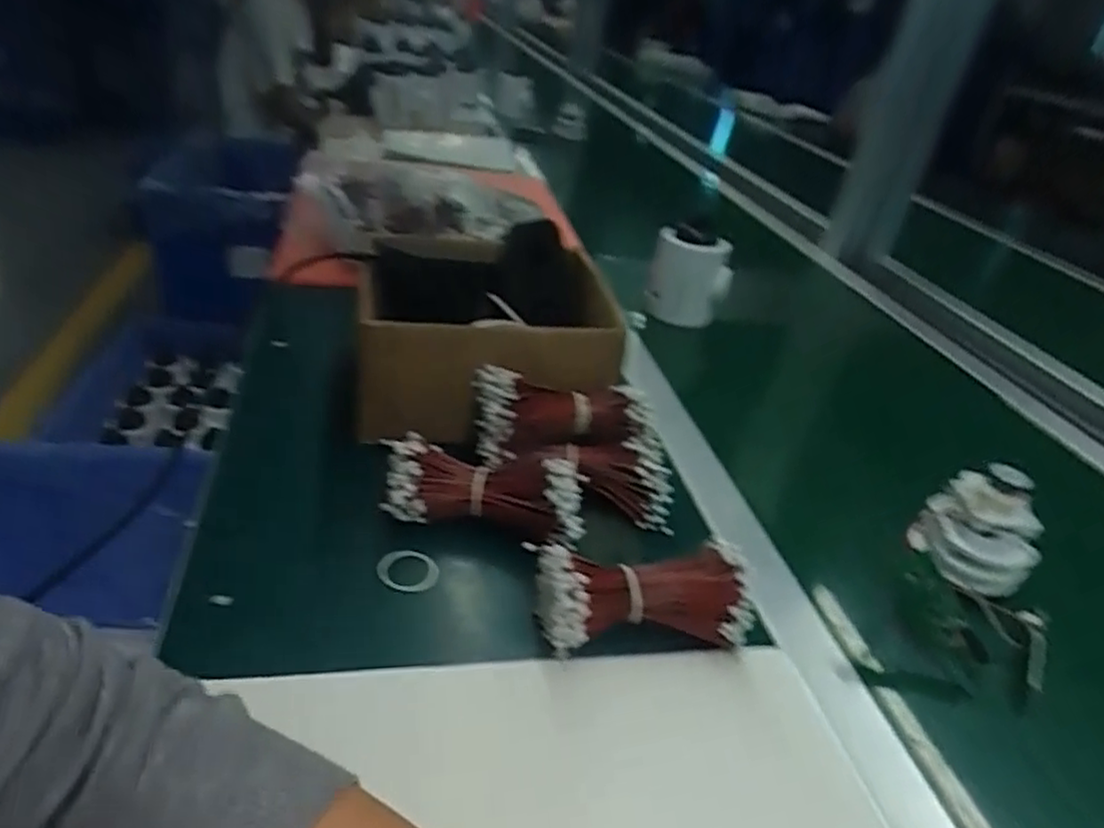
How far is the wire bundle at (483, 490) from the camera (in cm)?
48.2
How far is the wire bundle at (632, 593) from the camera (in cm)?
42.2
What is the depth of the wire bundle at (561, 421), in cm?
52.4
